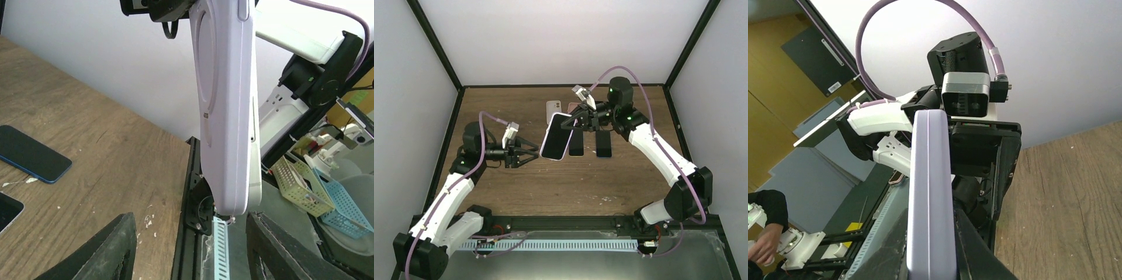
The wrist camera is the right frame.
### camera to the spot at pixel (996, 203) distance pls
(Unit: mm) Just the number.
203

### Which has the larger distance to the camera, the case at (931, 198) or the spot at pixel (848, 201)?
spot at pixel (848, 201)

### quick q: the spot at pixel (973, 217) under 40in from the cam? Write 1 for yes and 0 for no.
1

